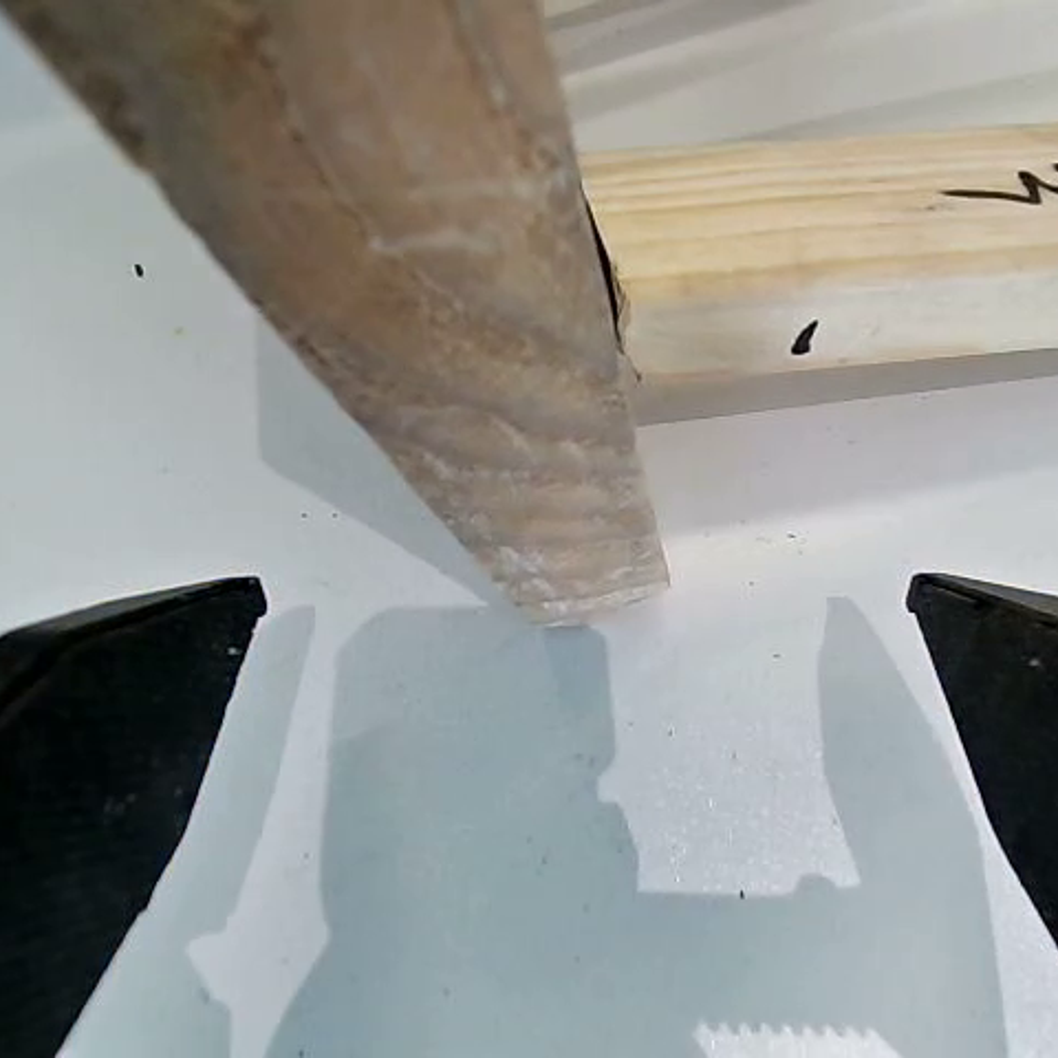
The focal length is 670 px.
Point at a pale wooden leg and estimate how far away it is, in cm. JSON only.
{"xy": [364, 155], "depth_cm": 4.8}
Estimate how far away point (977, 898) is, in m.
0.105
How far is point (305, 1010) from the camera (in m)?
0.105
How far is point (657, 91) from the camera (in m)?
0.193
